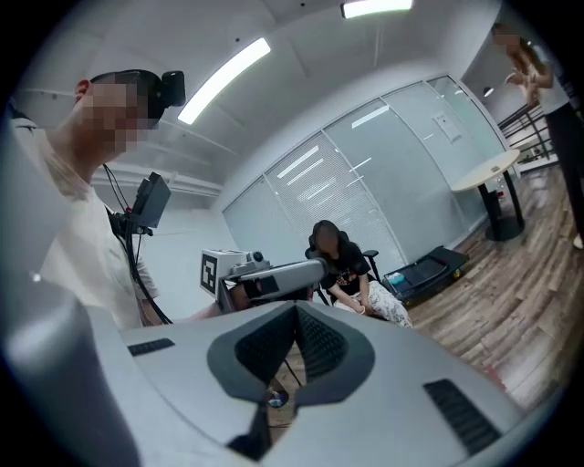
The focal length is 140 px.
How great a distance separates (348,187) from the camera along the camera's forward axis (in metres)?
1.76

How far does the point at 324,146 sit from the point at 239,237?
2097mm

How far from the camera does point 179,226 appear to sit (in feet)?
6.14

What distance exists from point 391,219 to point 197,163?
3460mm

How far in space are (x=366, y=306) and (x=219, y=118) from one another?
3215mm

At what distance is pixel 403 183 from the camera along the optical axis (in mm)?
1503

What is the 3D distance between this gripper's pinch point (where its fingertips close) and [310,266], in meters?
0.06

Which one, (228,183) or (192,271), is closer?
(192,271)

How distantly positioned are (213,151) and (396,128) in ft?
10.57

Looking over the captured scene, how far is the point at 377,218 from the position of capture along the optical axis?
1670 millimetres

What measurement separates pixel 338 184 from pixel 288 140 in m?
1.10

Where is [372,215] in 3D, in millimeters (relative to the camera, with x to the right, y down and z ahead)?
(1039, -243, 1687)

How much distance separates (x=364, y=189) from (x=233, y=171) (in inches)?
90.72

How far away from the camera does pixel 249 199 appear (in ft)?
7.56

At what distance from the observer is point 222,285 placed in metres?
0.17

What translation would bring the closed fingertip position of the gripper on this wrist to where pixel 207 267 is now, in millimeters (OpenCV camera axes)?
(-128, -1, 83)

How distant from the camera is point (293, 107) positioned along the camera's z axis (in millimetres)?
1879

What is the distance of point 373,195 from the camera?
1660 mm

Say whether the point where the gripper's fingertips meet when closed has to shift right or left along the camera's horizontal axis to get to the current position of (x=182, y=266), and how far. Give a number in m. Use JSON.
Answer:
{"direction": "left", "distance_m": 1.635}

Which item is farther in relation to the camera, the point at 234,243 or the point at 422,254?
the point at 234,243

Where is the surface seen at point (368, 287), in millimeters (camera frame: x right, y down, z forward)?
(606, 446, 1018)

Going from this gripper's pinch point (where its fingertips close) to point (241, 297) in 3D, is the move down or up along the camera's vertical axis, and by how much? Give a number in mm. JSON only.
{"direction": "down", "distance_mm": 37}

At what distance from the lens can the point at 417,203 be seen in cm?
146.4

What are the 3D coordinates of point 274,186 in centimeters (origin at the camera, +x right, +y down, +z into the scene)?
(-33.1, -76.1, 212.8)

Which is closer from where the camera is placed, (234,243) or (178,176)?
(178,176)
